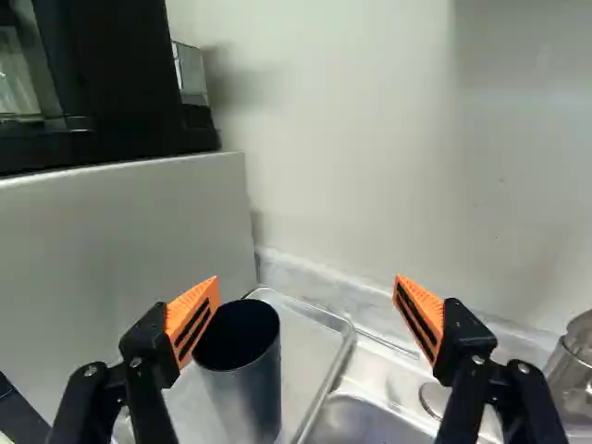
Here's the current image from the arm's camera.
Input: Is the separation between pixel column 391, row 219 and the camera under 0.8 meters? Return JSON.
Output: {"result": true}
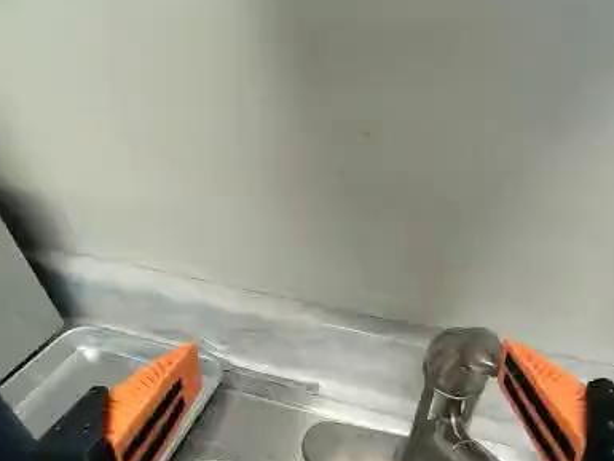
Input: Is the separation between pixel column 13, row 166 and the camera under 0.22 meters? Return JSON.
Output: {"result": false}
